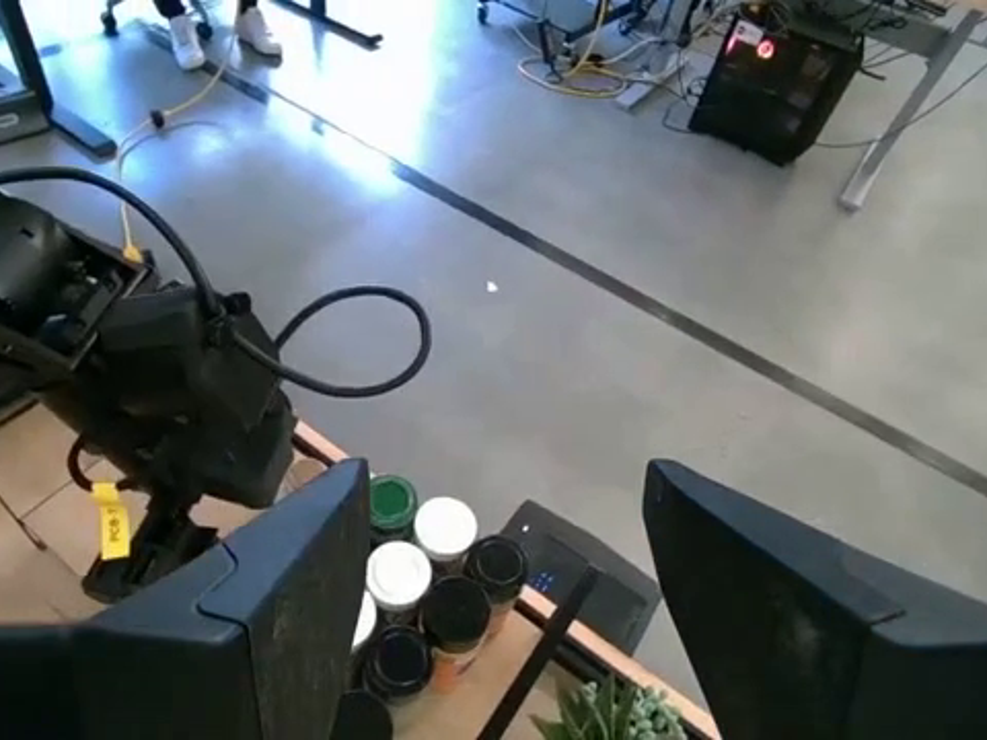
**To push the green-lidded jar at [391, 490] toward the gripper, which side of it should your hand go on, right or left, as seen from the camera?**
left

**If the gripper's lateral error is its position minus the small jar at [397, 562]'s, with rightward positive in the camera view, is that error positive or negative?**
positive

